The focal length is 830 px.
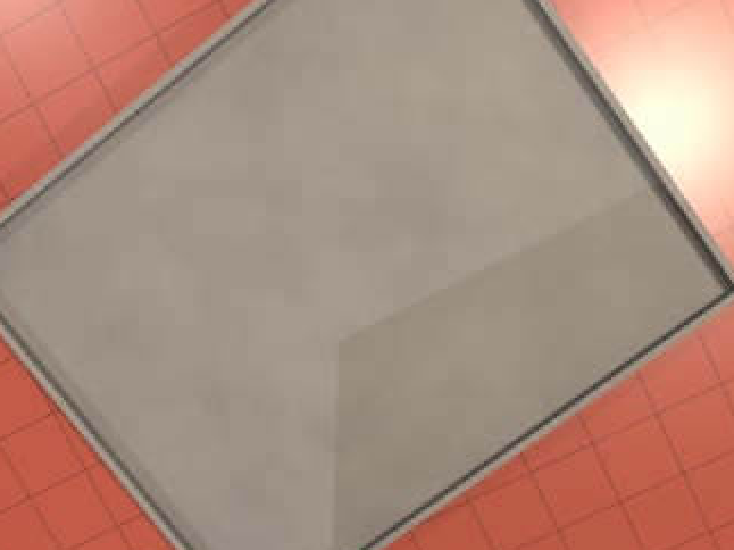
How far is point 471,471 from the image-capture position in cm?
35.3

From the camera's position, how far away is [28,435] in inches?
13.93

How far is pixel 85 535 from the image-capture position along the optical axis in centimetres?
35.6

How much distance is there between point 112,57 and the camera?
0.347 metres

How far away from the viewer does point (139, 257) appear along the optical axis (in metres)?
0.348

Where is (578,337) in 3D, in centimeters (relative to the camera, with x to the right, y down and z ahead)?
(8.8, 2.7, 35.2)

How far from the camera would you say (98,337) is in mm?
349

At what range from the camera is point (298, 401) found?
0.351 metres

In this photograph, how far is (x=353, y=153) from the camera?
0.347 m

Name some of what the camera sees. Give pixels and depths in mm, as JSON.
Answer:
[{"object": "tray", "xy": [348, 253], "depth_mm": 349}]
